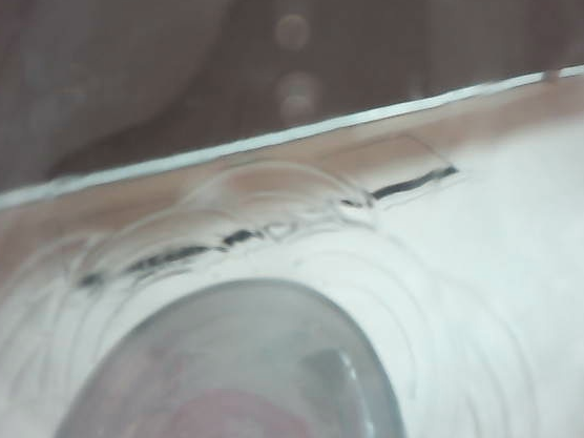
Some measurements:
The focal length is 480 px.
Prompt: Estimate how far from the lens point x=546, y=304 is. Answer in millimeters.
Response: It's 340 millimeters away.

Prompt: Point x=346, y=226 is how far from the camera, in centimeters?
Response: Roughly 41.4 centimeters.

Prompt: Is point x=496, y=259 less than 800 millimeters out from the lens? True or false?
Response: true

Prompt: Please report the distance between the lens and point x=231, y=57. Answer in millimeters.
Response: Somewhere near 448 millimeters.

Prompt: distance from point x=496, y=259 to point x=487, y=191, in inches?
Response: Looks like 4.0 inches.

